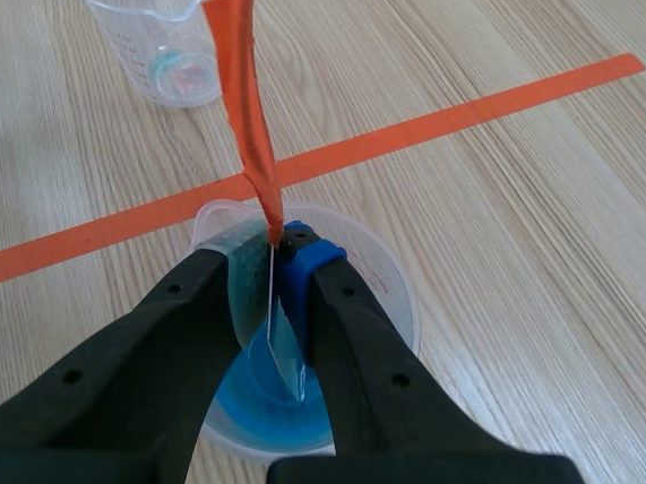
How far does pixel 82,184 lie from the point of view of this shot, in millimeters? 275 millimeters
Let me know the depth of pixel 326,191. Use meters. 0.281 meters
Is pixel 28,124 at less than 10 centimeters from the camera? no
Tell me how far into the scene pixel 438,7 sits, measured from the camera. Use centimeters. 35.5 centimeters
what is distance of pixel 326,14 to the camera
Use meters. 0.347 meters
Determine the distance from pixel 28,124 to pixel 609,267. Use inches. 15.2 inches
